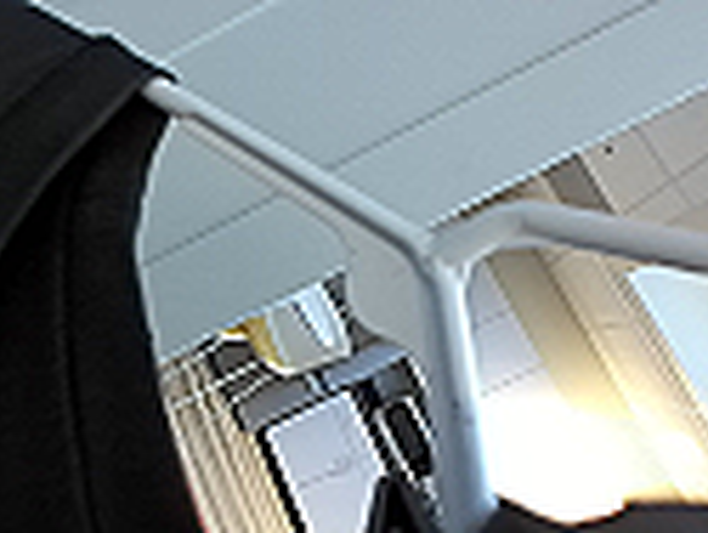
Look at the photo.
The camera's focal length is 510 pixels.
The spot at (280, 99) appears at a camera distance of 462 mm.
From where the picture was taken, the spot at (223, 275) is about 480 mm away.
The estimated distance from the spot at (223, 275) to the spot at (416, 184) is 200 mm.
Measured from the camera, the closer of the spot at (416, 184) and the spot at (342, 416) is the spot at (416, 184).
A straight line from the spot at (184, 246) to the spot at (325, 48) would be 224 mm long.
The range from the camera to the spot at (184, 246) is 476 mm.
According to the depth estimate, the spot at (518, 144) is 472 mm from the camera.
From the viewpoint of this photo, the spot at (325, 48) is 461 mm away.
